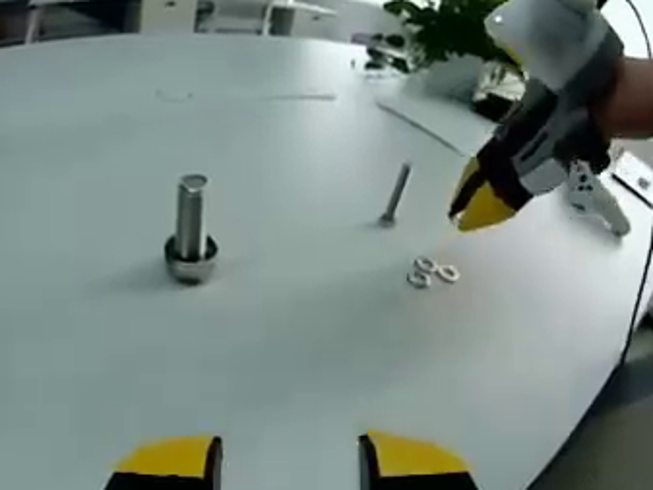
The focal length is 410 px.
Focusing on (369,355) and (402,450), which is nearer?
(402,450)

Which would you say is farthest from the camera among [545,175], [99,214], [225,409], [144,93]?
[144,93]

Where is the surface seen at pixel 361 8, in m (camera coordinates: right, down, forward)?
(0.412, -2.426, 3.724)

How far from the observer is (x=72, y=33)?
12.312 feet

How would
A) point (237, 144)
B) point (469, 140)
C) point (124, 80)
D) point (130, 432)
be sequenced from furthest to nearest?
1. point (469, 140)
2. point (124, 80)
3. point (237, 144)
4. point (130, 432)

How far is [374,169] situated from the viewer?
47.4 centimetres

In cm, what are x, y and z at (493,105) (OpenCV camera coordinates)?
(40.7, -33.4, 89.4)

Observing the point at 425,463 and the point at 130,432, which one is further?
the point at 130,432

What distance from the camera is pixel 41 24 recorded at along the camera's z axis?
348.9 centimetres

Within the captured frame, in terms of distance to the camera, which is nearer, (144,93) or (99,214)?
(99,214)

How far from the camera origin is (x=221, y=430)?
18.4cm

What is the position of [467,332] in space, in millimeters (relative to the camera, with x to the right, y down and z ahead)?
(105, 63, 287)

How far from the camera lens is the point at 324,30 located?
293.0 cm

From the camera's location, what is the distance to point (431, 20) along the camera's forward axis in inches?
33.04

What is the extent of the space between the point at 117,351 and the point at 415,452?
0.177m

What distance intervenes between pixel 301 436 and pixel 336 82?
72.8 cm

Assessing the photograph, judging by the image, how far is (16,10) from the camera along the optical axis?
10.234 feet

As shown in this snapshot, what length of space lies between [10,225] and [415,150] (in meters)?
0.502

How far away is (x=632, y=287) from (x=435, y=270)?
328 mm

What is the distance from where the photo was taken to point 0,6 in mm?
2974

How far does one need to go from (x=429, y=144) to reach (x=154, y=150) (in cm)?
40.0

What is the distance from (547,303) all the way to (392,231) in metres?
0.165

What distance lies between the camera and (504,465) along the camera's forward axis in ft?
0.660
